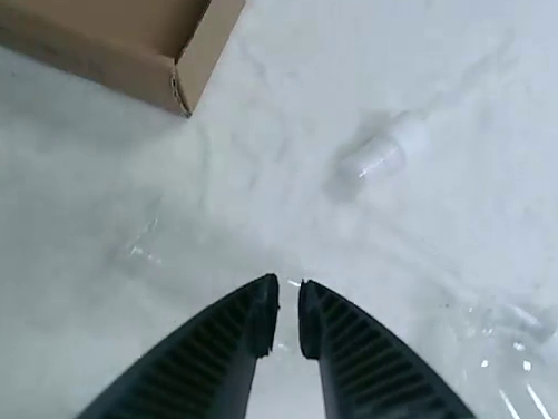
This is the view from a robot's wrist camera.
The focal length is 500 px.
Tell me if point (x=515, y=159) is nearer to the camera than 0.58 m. Yes.
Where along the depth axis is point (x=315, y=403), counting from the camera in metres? 0.230 m.
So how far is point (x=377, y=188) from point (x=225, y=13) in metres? 0.114 m.
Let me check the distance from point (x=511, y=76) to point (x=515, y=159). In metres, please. 0.048 m.
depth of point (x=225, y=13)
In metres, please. 0.249 m.
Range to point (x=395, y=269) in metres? 0.244 m.
